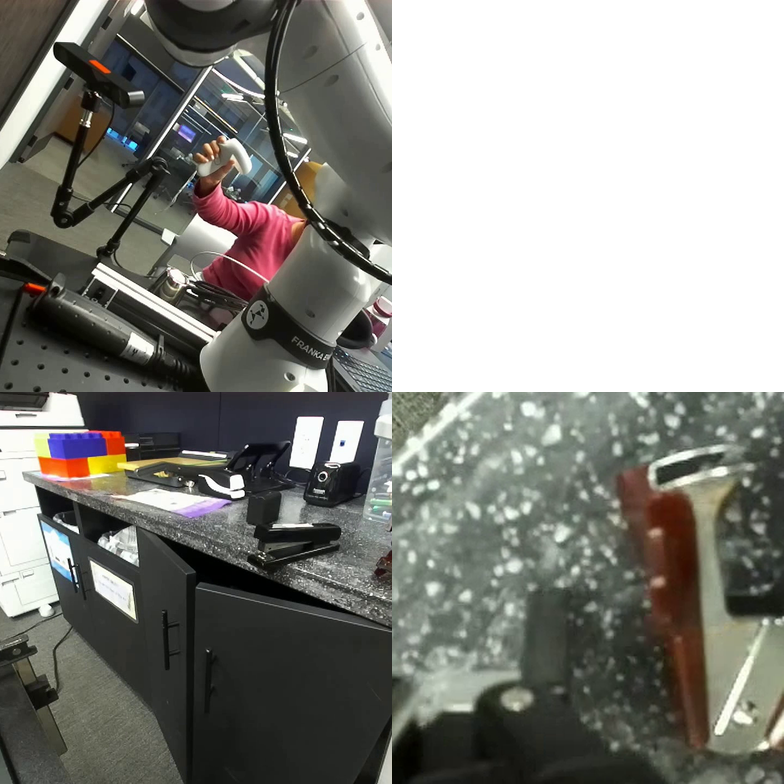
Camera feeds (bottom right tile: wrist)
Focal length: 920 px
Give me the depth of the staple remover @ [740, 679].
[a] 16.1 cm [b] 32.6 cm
a
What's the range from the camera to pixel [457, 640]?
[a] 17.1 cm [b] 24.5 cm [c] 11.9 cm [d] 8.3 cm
a
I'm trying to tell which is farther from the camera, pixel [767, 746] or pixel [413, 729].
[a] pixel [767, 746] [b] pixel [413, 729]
a
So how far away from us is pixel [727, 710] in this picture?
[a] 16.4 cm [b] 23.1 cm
a
